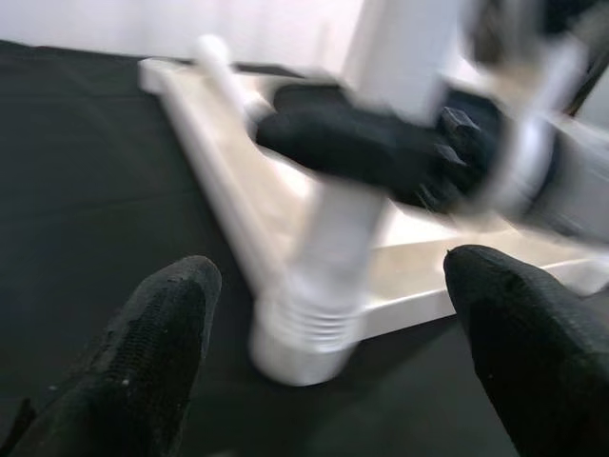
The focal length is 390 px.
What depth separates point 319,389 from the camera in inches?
8.21

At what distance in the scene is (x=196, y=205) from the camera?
11.80 inches

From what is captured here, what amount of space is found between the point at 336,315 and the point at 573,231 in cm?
11.2

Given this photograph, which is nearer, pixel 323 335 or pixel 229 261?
pixel 323 335

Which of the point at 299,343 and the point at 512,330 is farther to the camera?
the point at 299,343

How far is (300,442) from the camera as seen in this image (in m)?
0.186

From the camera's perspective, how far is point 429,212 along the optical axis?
146 mm

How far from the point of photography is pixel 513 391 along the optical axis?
70 millimetres

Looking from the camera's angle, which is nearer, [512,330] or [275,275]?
[512,330]

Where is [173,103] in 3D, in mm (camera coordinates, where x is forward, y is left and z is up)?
(383, 134, 124)

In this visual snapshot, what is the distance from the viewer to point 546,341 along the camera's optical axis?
64 millimetres

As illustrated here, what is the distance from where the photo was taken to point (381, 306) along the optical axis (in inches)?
8.89

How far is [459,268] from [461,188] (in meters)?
0.057

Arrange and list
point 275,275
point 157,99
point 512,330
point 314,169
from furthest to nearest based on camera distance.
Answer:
point 157,99, point 275,275, point 314,169, point 512,330

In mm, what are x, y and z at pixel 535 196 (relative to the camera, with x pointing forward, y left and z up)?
(148, -87, 12)

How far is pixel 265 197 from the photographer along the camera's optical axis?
0.287m

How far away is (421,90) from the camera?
140mm

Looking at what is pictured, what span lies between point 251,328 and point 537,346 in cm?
17.8

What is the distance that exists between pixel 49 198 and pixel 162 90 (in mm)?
198

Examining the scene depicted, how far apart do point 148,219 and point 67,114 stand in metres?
0.164

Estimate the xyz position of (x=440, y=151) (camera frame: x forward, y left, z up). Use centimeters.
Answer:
(13.4, -4.6, 2.6)

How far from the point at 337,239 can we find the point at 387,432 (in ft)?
0.360

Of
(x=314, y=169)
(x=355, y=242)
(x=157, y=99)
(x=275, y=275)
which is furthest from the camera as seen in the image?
(x=157, y=99)
